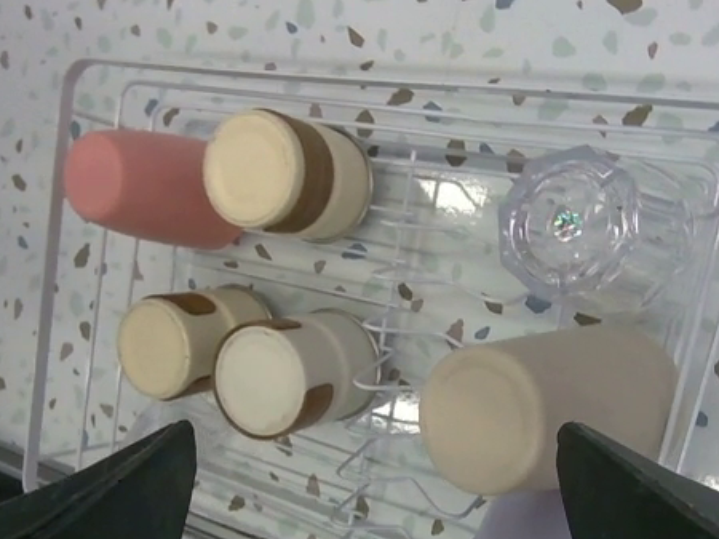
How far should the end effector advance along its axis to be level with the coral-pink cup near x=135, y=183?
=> roughly 233 millimeters
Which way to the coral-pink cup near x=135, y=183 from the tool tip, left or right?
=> left
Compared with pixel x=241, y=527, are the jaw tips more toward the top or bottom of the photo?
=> top
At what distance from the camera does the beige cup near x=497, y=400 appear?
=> roughly 244 millimeters
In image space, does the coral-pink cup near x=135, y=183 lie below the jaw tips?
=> no
